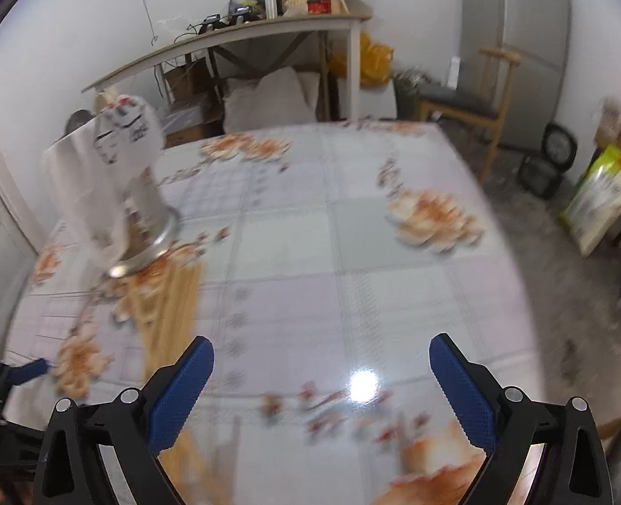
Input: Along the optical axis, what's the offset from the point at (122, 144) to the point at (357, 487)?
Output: -6.3 cm
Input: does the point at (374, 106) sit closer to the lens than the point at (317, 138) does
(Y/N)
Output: N
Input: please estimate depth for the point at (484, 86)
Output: 93.6 cm
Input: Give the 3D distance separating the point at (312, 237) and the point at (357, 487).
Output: 21.2 cm
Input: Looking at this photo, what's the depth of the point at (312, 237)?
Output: 25.7 cm
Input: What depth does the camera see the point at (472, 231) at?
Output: 24.7 cm
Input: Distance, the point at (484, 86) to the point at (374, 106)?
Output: 73.4 cm
